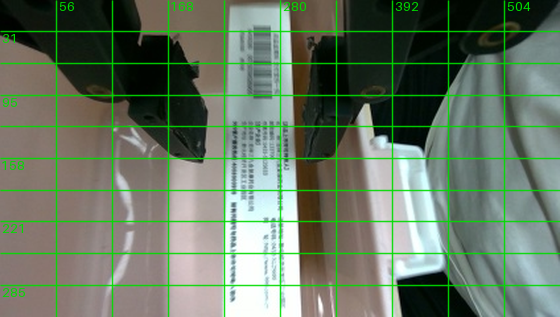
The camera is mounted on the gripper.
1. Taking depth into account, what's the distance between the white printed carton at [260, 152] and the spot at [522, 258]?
about 22.2 cm
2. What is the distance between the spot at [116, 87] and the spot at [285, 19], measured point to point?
about 8.9 cm
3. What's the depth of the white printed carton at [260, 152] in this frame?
about 11.3 cm
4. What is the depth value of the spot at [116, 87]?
about 6.4 cm
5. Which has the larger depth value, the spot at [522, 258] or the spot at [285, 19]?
the spot at [522, 258]
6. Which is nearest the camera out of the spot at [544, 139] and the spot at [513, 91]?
the spot at [544, 139]
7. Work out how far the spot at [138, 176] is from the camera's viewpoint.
about 20.5 cm
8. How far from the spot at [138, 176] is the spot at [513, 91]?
about 30.1 cm
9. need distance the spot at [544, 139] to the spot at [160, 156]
about 27.5 cm
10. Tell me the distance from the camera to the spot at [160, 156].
about 21.0 cm
